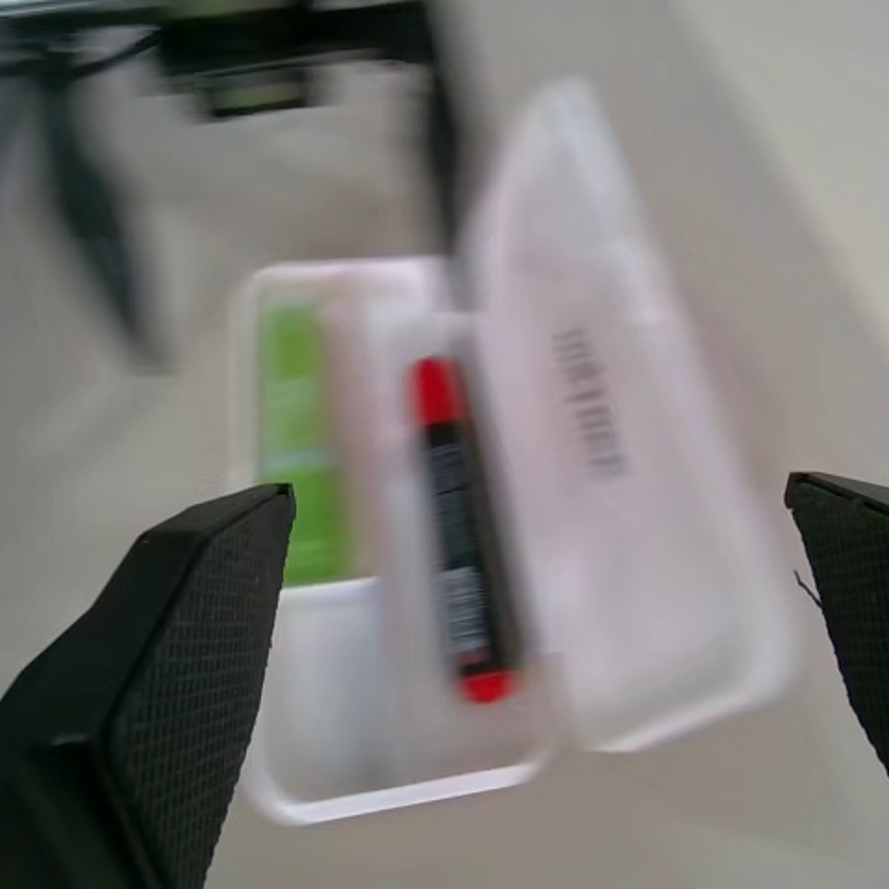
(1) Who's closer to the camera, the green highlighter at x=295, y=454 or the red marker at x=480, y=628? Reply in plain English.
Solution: The red marker is nearer.
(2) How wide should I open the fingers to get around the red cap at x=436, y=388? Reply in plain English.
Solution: Somewhere near 0.6 inches.
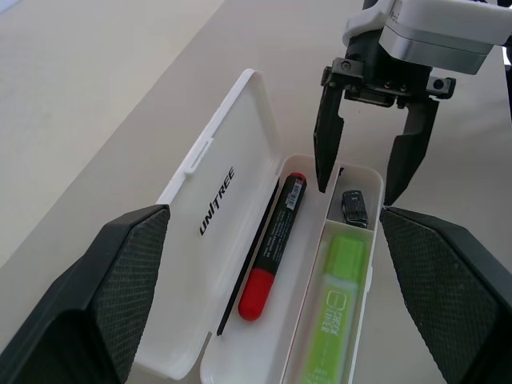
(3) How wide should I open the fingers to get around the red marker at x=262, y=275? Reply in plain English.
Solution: Somewhere near 0.7 inches.
